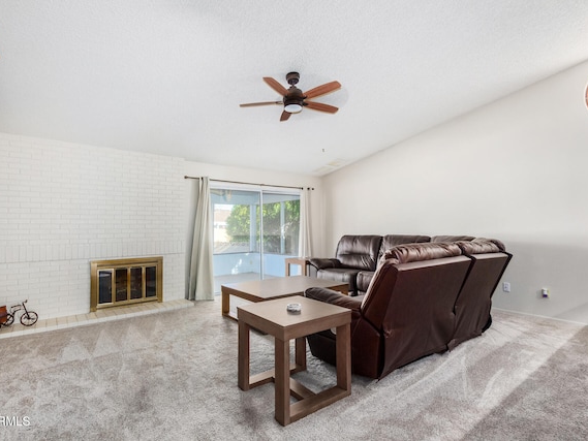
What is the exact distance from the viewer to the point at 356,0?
2.38 metres

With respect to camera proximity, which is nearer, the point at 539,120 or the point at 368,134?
the point at 539,120

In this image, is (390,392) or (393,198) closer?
(390,392)

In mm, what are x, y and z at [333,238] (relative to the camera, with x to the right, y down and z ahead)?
(858, 387, 6915)

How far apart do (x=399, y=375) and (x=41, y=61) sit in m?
3.75

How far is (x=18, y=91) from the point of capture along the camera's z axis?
2827 millimetres

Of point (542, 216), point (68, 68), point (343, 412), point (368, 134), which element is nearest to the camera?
point (343, 412)

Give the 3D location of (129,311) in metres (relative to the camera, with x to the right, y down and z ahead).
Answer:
(-2.16, 1.19, 4.07)

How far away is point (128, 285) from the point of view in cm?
438

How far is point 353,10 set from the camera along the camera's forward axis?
2.48 metres

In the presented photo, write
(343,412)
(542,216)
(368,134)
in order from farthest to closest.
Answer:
(368,134) > (542,216) > (343,412)

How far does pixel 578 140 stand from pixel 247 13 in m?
3.98

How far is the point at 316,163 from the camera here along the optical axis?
613 centimetres

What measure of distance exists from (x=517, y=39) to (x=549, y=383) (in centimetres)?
312

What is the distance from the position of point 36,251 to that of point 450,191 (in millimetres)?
5721

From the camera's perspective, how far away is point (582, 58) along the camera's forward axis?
143 inches

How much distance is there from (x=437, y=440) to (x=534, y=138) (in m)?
4.01

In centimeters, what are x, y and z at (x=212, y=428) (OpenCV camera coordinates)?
(-46, 116, 174)

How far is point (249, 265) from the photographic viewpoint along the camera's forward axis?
597cm

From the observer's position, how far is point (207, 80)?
307cm

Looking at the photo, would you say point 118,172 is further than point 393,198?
No

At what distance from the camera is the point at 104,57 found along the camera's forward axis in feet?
8.35

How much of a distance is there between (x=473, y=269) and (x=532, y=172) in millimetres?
2375
